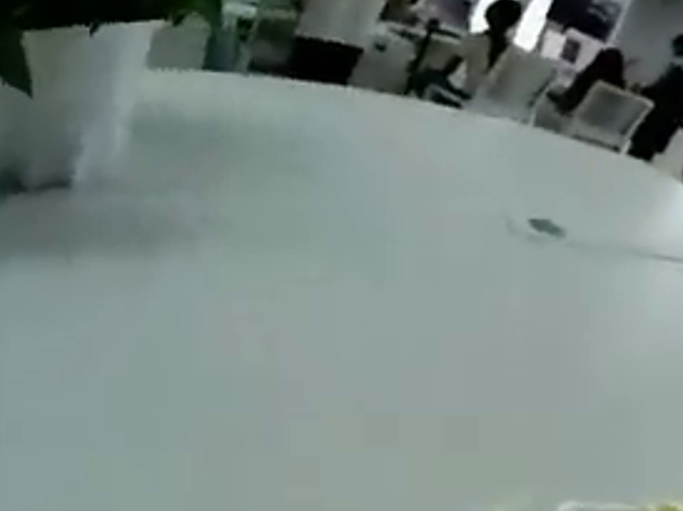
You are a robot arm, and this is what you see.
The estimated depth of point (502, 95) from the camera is 249 cm.
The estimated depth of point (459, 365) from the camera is 27 cm.
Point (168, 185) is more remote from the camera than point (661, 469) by 21 cm.
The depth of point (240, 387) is 24 cm.
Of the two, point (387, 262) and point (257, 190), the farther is point (257, 190).
